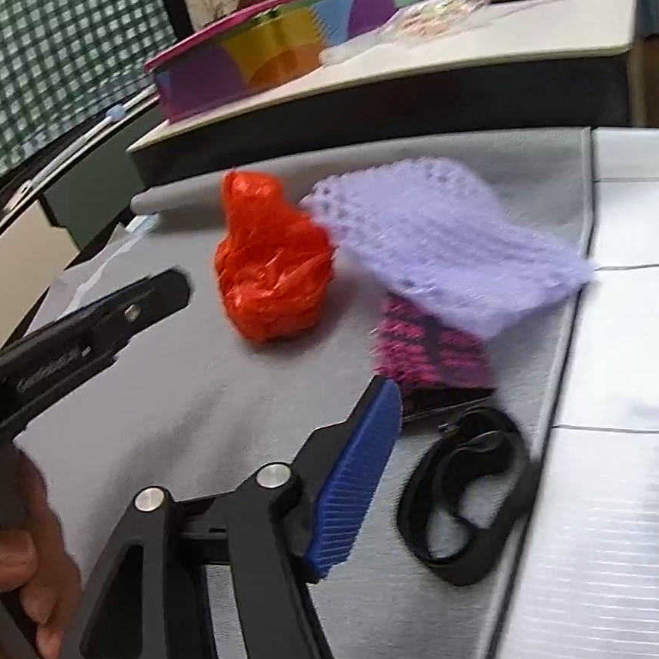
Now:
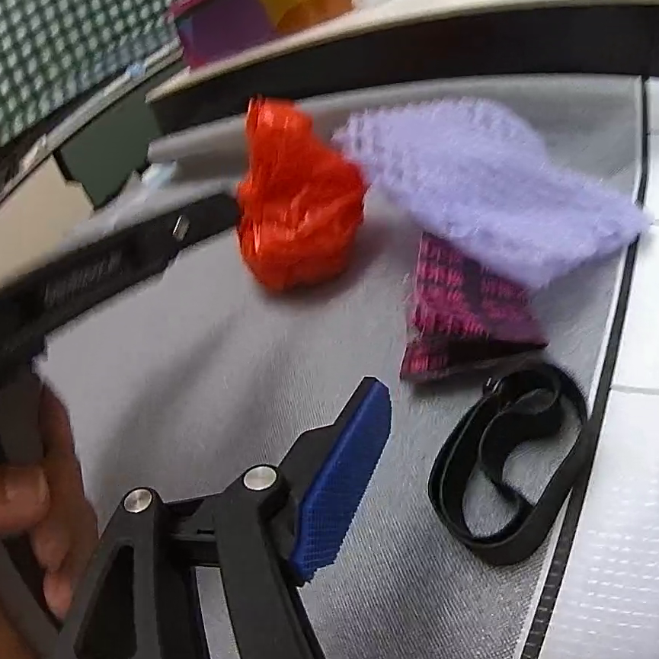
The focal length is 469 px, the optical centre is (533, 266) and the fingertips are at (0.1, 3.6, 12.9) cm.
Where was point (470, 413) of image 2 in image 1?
[430, 451]
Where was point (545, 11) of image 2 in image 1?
[500, 66]
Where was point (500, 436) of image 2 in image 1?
[456, 473]
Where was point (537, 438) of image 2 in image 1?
[487, 474]
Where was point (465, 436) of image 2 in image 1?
[427, 472]
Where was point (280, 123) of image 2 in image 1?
[253, 190]
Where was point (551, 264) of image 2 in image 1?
[498, 317]
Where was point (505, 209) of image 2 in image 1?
[458, 267]
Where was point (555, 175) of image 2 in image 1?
[505, 230]
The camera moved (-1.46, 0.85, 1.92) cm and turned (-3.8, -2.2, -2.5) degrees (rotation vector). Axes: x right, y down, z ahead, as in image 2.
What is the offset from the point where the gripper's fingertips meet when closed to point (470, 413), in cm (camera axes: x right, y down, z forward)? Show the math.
Same point in image 1: (430, 451)
Lens distortion: too large to triangulate
Depth ~ 14.3 cm
Right of the camera ~ -2.0 cm
Down from the camera ~ 4.7 cm
From the fingertips = (right, down, depth) - fingertips = (-2.0, 4.7, 14.3) - (0.1, 3.6, 12.9) = (-2.1, 1.1, 1.4) cm
Between the fingers? maybe
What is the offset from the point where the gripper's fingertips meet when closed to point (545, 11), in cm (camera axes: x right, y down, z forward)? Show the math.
Same point in image 1: (500, 66)
Lens distortion: too large to triangulate
Depth ~ 26.0 cm
Right of the camera ~ 0.8 cm
Down from the camera ~ -15.8 cm
From the fingertips = (right, down, depth) - fingertips = (0.8, -15.8, 26.0) - (0.1, 3.6, 12.9) = (0.7, -19.4, 13.1) cm
Between the fingers? no
